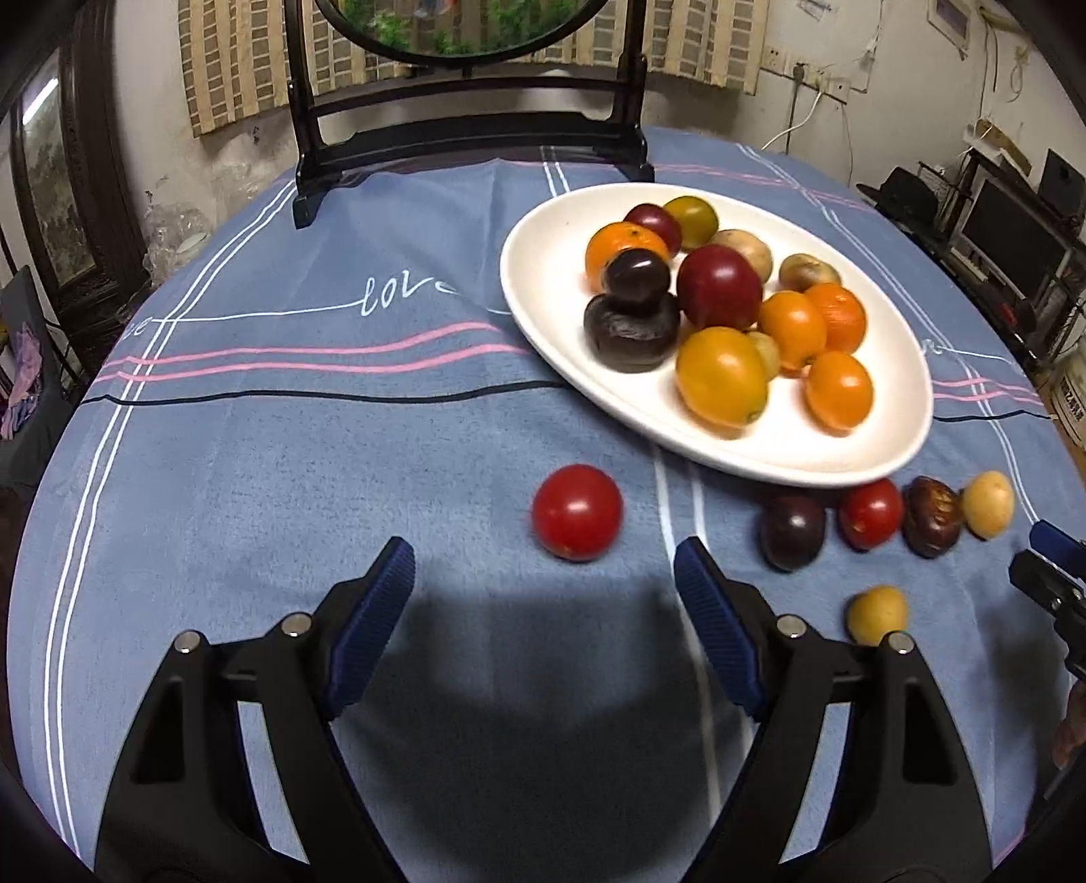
1. Is the small red tomato seen at 578,501's width bigger than 1.2 cm?
Yes
2. How far is the small red tomato seen at 578,501 from me, looking through this camera? In centimeters, please. No need to be exact. Just the number.
13
3. ok so the white plate seen at 544,283 and the red fruit seen at 718,289, which one is further away from the camera in this shot
white plate
